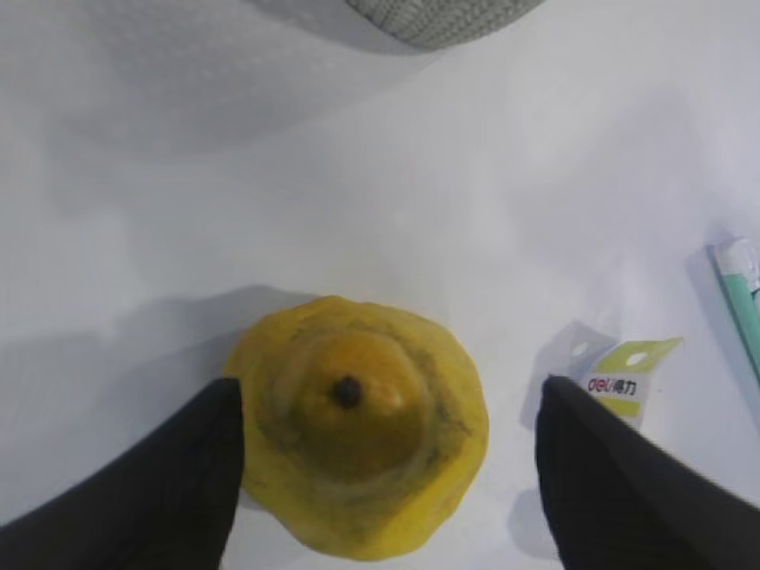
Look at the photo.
Say whether the pear seen at (358, 429) is less than 2.3 cm from the pincer tips. Return a boolean. -> True
